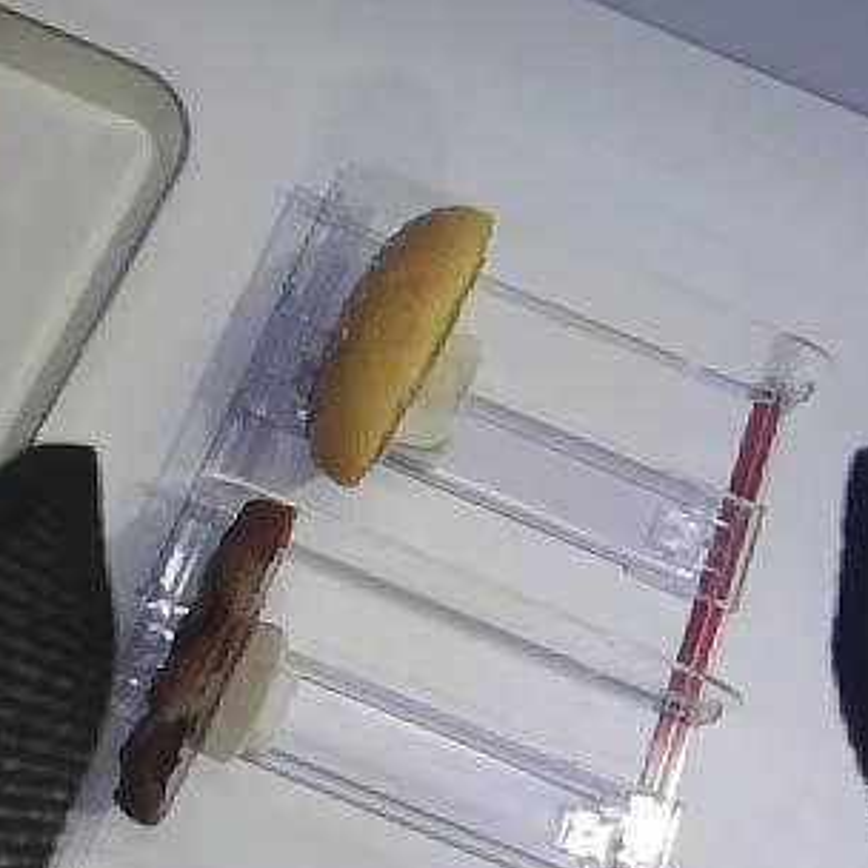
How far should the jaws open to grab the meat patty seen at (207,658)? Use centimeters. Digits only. 1.8
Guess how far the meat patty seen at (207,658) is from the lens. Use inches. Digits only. 14.0
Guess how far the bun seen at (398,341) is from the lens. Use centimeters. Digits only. 39.0
